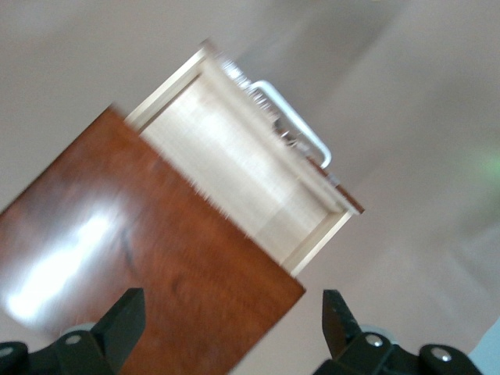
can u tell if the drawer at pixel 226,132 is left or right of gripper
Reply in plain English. Compared with the jaws, the drawer at pixel 226,132 is off to the left.
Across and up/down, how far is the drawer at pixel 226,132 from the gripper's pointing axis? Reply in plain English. To line the gripper up with the drawer at pixel 226,132 in its own frame, it should move 3.0 cm to the left and 12.6 cm up.
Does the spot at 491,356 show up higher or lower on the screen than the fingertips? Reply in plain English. The spot at 491,356 is lower in the camera image.
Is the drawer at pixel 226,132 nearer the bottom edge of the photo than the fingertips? No.
